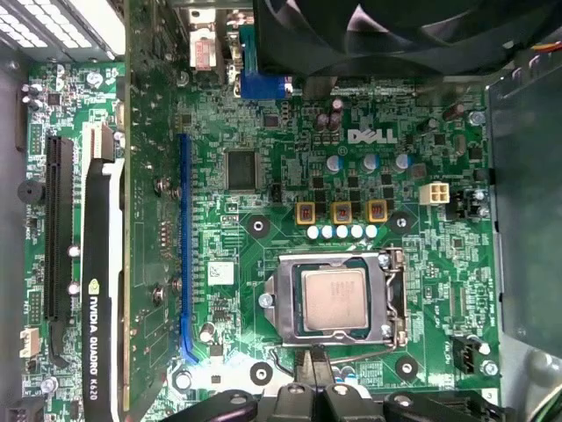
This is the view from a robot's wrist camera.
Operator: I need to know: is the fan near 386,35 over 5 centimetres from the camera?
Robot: yes
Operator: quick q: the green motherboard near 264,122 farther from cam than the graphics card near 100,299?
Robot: yes
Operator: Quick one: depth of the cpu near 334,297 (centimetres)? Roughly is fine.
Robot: 17 centimetres
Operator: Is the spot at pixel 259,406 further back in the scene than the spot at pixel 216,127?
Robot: no
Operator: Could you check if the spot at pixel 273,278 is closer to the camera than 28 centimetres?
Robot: yes
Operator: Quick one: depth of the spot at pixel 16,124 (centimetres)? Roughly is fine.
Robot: 18 centimetres
